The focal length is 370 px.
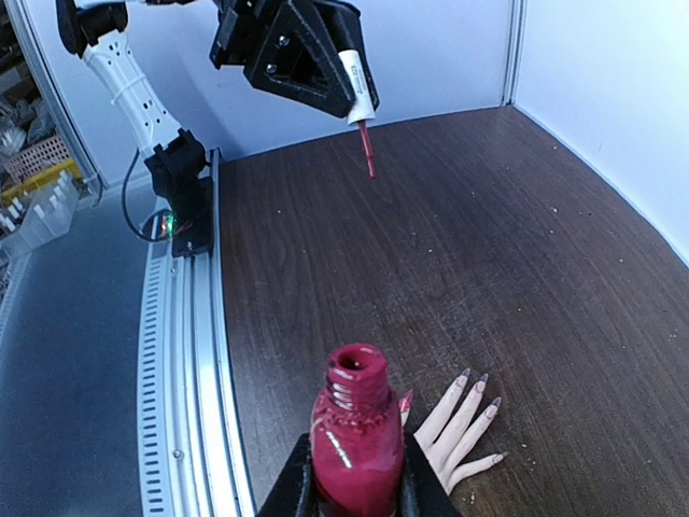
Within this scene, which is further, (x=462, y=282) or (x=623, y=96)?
(x=623, y=96)

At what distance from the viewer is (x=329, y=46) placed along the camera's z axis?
185mm

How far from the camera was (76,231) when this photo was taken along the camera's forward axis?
60.8 cm

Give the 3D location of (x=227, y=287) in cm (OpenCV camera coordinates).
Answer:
(-16.7, 4.2, 48.3)

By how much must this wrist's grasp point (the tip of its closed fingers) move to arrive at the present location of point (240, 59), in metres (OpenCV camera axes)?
(-0.074, -0.184, 0.118)

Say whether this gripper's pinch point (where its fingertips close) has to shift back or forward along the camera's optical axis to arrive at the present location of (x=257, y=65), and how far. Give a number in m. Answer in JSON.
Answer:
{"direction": "forward", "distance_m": 0.114}

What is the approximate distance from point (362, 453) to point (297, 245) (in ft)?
1.547

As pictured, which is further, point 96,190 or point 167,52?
point 96,190

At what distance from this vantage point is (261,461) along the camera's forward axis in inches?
12.81

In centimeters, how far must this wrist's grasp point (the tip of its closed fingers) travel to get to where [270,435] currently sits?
29.7

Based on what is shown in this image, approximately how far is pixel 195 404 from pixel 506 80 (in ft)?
3.081

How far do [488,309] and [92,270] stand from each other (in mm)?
625

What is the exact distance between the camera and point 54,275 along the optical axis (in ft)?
1.732

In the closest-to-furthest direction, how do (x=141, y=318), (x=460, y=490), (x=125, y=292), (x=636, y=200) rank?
(x=460, y=490) < (x=141, y=318) < (x=125, y=292) < (x=636, y=200)

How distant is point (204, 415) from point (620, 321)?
20.78 inches

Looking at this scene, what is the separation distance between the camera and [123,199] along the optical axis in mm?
615

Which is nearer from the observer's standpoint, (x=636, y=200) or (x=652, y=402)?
(x=652, y=402)

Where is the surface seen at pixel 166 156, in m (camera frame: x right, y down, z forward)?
(-0.261, -0.142, 0.463)

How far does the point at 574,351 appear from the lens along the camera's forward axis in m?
0.369

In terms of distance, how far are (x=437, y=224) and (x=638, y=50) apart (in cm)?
49.2

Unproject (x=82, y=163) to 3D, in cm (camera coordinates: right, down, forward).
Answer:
(-57.7, -20.1, 62.6)

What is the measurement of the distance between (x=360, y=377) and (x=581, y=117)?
79.3cm

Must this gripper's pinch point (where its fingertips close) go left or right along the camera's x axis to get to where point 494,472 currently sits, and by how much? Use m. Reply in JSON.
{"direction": "right", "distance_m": 0.141}

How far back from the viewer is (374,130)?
0.731 metres

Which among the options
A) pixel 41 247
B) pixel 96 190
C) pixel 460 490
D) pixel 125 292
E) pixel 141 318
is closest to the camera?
pixel 460 490

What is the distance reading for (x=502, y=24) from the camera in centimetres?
68.6

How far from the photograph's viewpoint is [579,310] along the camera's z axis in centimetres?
40.6
